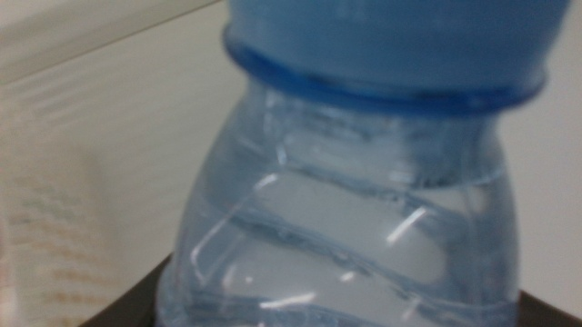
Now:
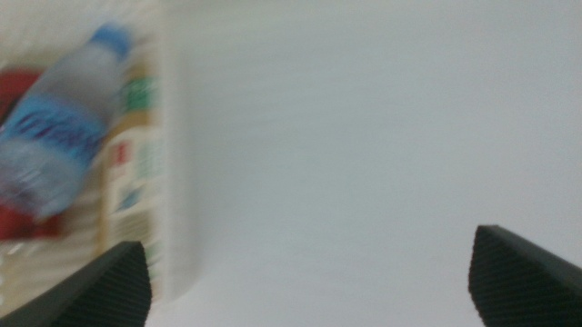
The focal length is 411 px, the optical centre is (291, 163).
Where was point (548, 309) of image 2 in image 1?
on the gripper
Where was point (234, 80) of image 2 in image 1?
[159, 159]
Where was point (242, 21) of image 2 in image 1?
[161, 97]
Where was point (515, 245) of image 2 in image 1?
on the gripper
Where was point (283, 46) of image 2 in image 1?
[207, 112]
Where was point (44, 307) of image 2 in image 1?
on the gripper
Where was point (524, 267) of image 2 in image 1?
on the gripper
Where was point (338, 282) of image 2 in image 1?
out of view
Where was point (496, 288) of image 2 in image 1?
on the gripper
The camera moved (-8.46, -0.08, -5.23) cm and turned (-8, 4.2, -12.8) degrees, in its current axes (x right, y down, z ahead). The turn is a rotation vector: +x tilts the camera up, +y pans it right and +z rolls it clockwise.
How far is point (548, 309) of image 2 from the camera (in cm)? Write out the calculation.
Match in image 1: it moves with the camera, so can't triangulate
Depth by eye ≈ 8.6 cm
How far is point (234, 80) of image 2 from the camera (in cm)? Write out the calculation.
Match in image 1: (159, 159)
Lens distortion: small
Corrected for the turn = (159, 159) rotated by (8, -4.2, 12.8) degrees = (134, 67)
Parallax in x = 134 − 234 = -100 px
Pixels from centre = 134 − 291 = -157 px
Depth = (focal length × move right − pixels from centre × move ahead) ÷ parallax = (411 × (-8.46) − (-157) × (-5.23)) ÷ (-100) = (-3477.06 − 821.11) ÷ (-100) = -4298.17 ÷ (-100) = 43.0 cm
